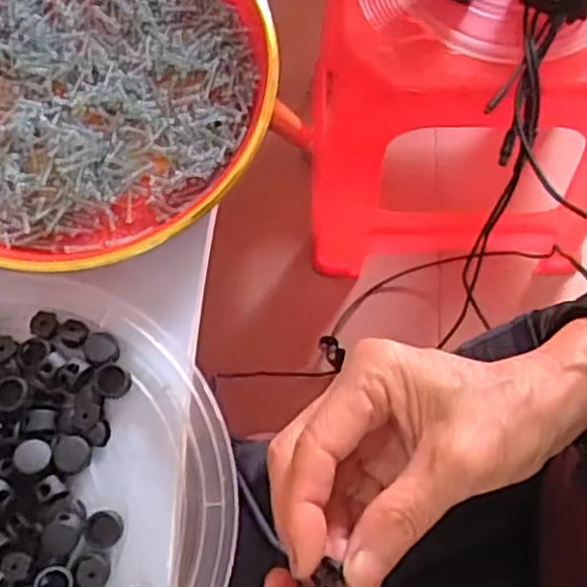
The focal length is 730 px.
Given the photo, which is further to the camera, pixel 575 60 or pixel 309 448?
pixel 575 60

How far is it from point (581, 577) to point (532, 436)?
0.709ft

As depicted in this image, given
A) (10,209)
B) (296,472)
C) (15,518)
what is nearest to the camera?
(296,472)

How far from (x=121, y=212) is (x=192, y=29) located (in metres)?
0.12

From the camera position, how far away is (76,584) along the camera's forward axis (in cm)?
34.6

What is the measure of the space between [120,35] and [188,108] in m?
0.06

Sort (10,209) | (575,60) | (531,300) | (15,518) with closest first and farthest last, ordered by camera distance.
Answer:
(15,518)
(10,209)
(575,60)
(531,300)

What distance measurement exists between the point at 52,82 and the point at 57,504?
22.9 centimetres

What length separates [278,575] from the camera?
0.853 feet

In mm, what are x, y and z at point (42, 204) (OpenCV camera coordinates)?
(-135, -48, 404)

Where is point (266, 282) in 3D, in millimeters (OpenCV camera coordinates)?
(-42, -18, 1141)

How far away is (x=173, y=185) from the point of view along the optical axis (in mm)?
400

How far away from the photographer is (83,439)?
36.9 centimetres

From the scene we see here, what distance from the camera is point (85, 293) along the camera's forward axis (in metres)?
0.38

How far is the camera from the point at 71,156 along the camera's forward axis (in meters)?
0.40

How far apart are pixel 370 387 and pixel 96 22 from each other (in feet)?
0.95

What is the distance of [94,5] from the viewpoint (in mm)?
429

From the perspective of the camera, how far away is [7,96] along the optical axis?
0.42 meters

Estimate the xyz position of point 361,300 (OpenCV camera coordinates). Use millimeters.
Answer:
(102, 10, 1089)

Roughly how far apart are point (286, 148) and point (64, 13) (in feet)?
2.30

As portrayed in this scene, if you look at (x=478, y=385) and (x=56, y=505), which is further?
(x=56, y=505)

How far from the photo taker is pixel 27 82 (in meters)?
0.42

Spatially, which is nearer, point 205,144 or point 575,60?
point 205,144
